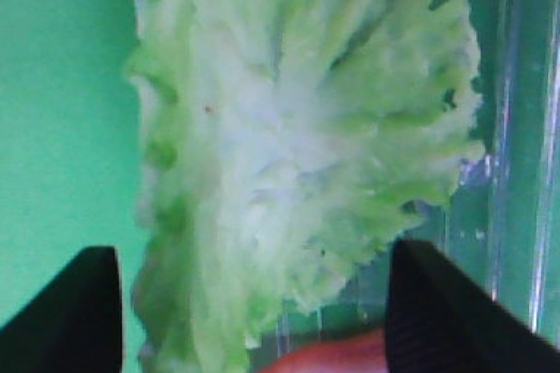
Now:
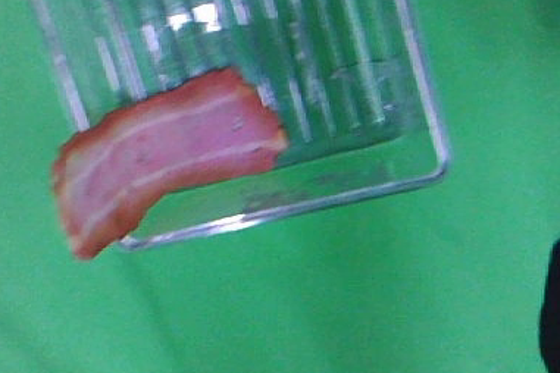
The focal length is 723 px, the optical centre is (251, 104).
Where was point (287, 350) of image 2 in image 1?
out of view
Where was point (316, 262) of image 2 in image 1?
out of view
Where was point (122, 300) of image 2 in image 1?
out of view
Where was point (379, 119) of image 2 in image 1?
out of view
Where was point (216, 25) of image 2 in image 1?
hidden
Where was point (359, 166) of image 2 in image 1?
out of view
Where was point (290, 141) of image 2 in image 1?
out of view
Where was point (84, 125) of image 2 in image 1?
hidden
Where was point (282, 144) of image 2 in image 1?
out of view
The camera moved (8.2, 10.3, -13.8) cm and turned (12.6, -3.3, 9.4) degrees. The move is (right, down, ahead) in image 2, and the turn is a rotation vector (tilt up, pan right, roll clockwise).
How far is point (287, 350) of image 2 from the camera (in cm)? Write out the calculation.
In image 1: out of view, so can't triangulate
Depth ≈ 33.6 cm
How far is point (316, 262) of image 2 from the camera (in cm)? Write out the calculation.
In image 1: out of view, so can't triangulate
Depth ≈ 32.8 cm
